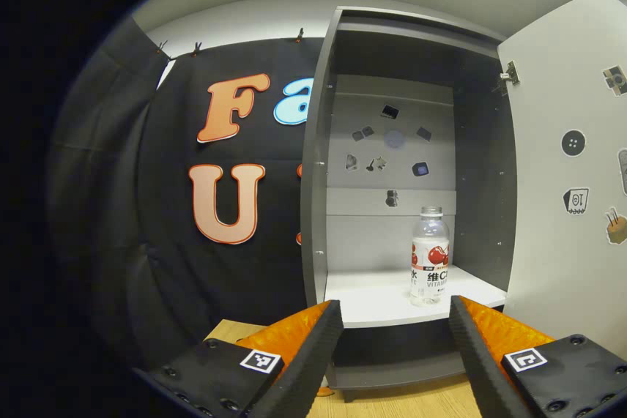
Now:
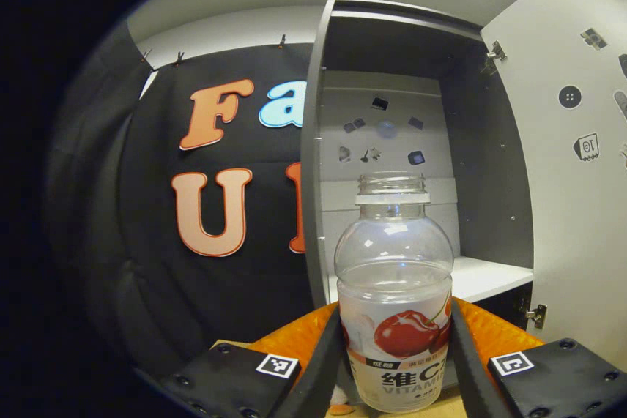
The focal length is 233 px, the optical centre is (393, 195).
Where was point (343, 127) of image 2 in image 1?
[352, 134]
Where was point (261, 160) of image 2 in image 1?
[274, 157]
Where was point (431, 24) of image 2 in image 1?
[444, 39]
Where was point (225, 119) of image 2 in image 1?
[241, 114]
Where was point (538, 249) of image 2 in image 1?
[513, 281]
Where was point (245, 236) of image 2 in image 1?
[255, 228]
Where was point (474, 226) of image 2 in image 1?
[467, 240]
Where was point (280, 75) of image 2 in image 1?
[296, 71]
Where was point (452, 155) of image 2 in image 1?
[456, 168]
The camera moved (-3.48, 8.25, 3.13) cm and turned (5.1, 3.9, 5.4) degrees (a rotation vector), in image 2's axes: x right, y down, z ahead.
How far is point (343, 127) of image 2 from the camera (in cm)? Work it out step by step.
In image 1: (352, 134)
Lens distortion: too large to triangulate
Estimated depth ≈ 55.7 cm
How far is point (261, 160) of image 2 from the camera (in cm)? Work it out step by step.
In image 1: (274, 157)
Lens distortion: too large to triangulate
Estimated depth ≈ 62.3 cm
